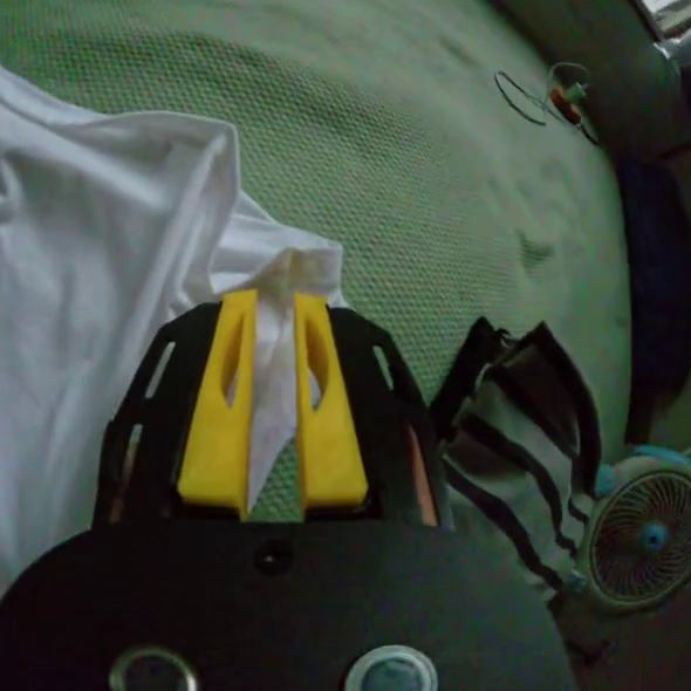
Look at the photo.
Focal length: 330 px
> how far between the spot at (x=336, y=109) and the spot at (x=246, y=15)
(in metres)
0.164 metres.
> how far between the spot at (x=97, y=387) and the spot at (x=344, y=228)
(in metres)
0.233 metres.
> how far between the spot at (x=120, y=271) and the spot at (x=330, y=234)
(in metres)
0.173 metres.
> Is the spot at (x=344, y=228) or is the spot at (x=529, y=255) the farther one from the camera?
The spot at (x=529, y=255).
